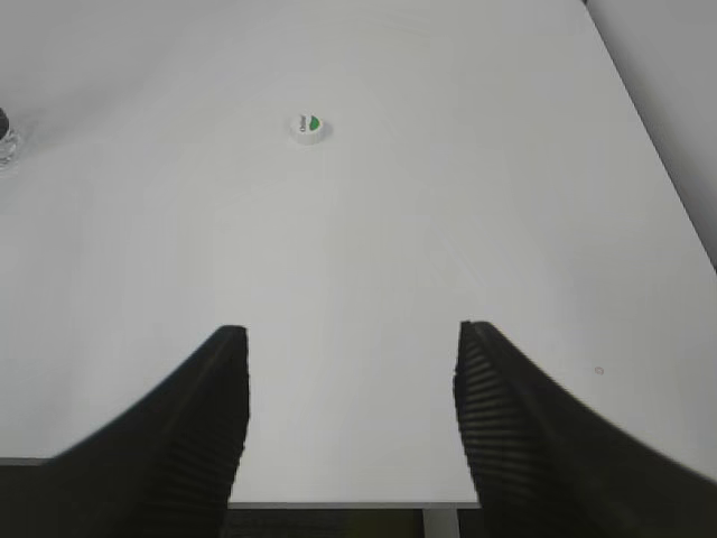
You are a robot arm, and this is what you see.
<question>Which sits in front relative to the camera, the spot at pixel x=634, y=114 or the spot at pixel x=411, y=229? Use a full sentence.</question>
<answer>Comparing how far the spot at pixel x=634, y=114 and the spot at pixel x=411, y=229 are from the camera, the nearer is the spot at pixel x=411, y=229.</answer>
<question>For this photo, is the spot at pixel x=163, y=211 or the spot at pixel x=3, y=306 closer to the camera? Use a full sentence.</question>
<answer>Between the spot at pixel x=3, y=306 and the spot at pixel x=163, y=211, the nearer to the camera turns out to be the spot at pixel x=3, y=306.</answer>
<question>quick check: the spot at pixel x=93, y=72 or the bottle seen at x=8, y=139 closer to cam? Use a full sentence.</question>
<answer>Weighing the spot at pixel x=93, y=72 against the bottle seen at x=8, y=139 for camera distance, the nearer is the bottle seen at x=8, y=139.</answer>
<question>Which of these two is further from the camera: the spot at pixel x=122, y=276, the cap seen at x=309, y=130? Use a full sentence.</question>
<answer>Between the spot at pixel x=122, y=276 and the cap seen at x=309, y=130, the more distant from the lens is the cap seen at x=309, y=130.</answer>
